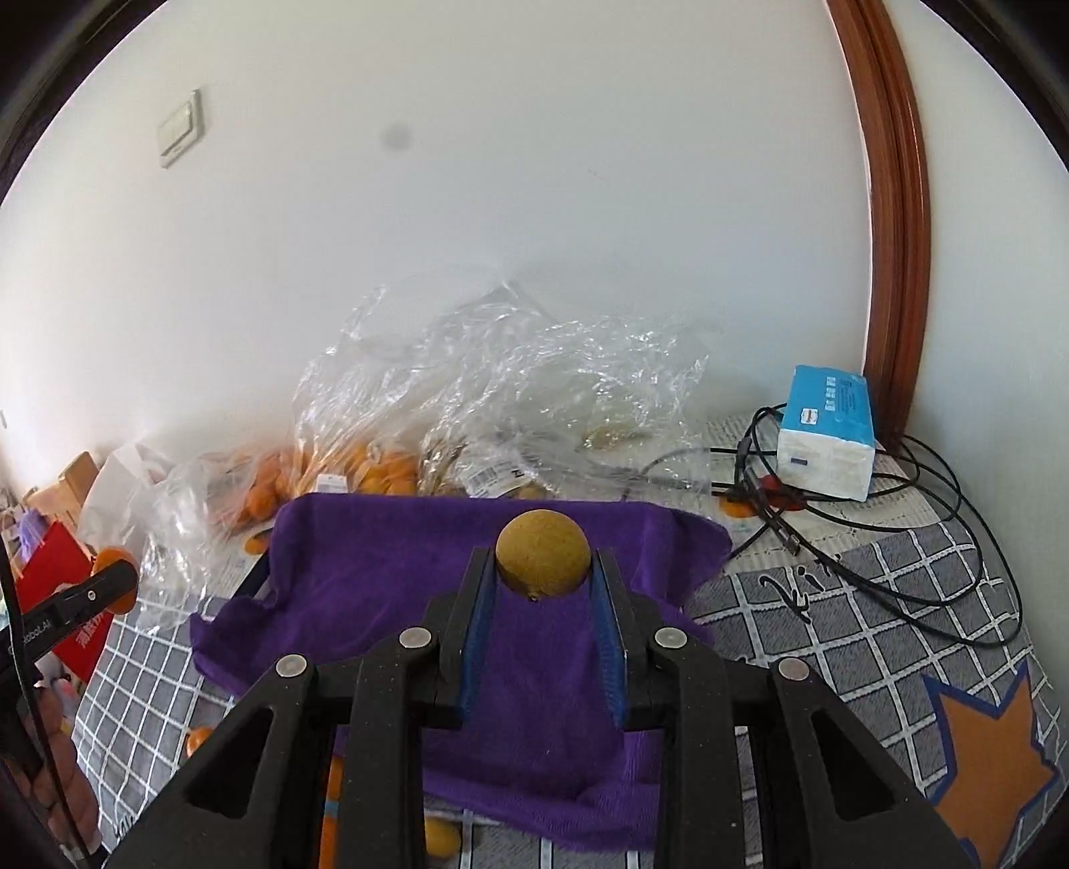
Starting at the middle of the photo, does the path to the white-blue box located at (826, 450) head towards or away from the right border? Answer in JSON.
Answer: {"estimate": "towards"}
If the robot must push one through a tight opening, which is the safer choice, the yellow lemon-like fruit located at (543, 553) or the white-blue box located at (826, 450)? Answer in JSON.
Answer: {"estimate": "the yellow lemon-like fruit"}
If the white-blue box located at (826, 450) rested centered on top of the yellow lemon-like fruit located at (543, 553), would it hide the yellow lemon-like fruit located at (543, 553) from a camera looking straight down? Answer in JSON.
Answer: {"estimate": "yes"}
